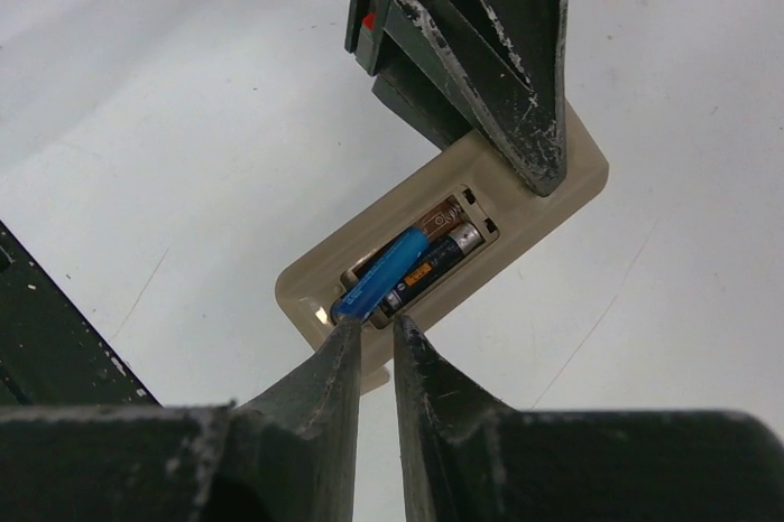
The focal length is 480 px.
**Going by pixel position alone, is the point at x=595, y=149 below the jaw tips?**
no

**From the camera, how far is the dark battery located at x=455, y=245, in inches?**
7

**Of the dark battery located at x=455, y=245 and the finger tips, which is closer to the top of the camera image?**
the dark battery located at x=455, y=245

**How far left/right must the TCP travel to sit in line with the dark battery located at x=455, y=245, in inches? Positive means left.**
-1

